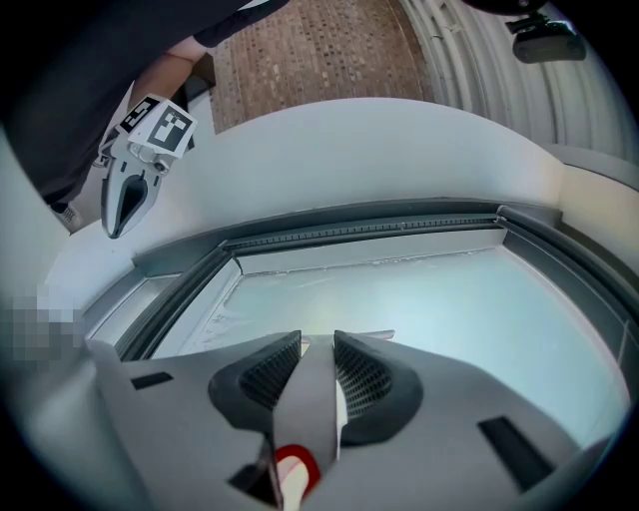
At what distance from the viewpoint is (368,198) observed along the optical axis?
348mm

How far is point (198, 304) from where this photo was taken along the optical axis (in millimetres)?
223

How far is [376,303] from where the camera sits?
23.0 cm

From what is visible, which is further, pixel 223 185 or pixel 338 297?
pixel 223 185

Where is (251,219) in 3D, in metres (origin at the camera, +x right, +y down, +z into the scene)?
(-0.191, -0.106, 0.393)

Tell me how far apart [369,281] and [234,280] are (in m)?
0.31

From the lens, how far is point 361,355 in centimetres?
7.1

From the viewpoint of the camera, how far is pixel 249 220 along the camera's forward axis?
395 millimetres

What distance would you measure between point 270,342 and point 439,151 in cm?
49.9

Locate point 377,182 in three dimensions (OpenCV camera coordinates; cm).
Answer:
(14.2, -18.1, 32.8)

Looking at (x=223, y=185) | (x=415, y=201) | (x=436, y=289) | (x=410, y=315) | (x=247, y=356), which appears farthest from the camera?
(x=223, y=185)

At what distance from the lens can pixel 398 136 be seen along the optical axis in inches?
10.64

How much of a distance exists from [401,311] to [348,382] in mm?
163

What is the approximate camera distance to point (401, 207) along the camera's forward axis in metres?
0.31

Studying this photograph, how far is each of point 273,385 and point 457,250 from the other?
44.3cm

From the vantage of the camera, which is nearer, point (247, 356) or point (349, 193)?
point (247, 356)

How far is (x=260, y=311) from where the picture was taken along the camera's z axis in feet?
0.82
